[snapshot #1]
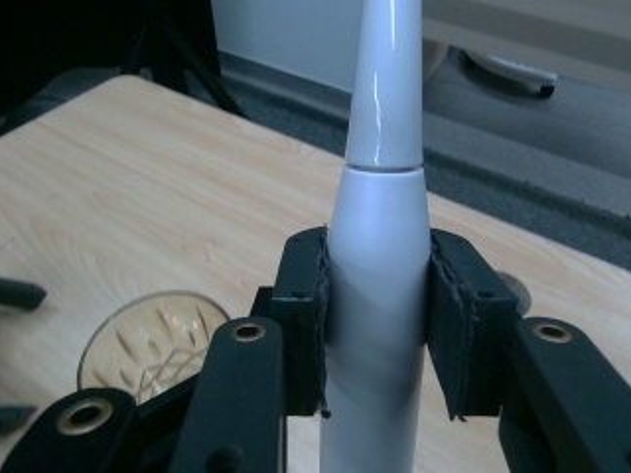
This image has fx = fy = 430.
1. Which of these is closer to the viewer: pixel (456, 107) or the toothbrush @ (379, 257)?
the toothbrush @ (379, 257)
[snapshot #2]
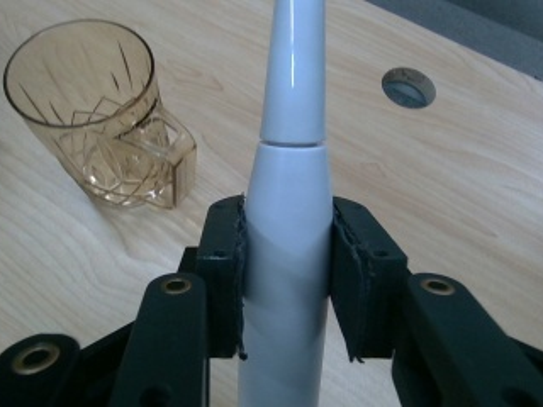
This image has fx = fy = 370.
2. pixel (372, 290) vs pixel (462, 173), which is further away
pixel (462, 173)
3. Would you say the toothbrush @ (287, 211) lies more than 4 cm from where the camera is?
yes
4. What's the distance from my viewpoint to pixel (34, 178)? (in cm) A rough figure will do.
about 27 cm
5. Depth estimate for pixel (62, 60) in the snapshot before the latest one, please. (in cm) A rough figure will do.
about 143 cm
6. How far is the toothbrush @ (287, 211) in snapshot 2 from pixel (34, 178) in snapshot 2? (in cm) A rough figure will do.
about 26 cm
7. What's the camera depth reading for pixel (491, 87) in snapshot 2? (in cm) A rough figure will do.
about 35 cm
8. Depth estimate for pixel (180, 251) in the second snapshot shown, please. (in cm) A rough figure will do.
about 25 cm
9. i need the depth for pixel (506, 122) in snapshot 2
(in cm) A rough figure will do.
about 33 cm
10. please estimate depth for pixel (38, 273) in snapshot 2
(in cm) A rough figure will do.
about 24 cm
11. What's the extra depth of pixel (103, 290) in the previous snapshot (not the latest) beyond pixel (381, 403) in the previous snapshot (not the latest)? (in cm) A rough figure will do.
about 27 cm
